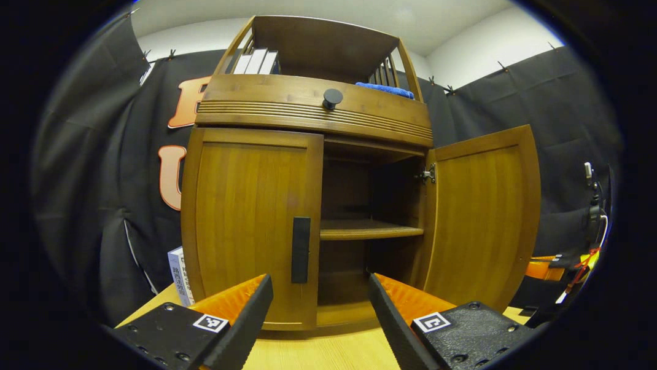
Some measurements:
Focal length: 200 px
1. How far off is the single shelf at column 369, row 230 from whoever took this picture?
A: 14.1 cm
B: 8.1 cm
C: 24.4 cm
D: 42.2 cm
D
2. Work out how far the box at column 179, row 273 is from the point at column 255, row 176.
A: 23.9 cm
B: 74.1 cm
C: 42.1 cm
C
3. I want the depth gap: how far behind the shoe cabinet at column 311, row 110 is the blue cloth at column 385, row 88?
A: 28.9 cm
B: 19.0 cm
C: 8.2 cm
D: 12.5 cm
C
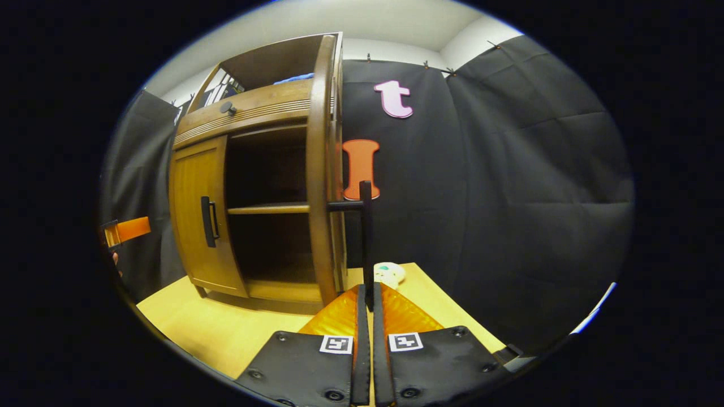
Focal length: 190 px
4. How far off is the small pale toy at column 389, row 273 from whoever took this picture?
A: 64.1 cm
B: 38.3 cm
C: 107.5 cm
A
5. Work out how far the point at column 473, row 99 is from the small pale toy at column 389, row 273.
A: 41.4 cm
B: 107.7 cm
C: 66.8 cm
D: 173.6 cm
B
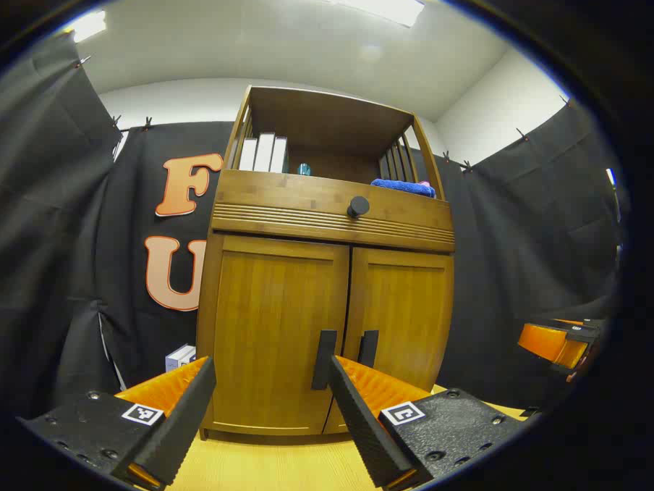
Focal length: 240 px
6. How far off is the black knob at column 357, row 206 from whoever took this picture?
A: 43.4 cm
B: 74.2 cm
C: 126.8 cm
A
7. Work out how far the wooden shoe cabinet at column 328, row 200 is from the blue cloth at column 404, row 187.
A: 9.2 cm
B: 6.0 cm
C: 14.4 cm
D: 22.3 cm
D
